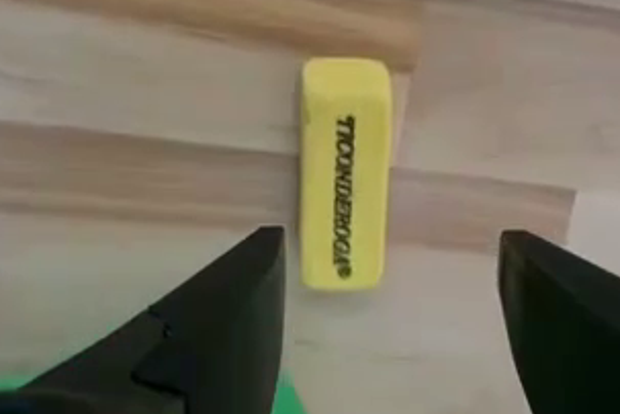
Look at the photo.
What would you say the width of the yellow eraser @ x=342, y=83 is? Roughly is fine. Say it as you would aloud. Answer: Twenty-two millimetres
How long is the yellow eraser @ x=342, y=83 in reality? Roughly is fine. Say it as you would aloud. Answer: Sixty-one millimetres
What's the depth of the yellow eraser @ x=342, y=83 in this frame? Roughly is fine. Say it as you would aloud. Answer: One hundred sixty-four millimetres
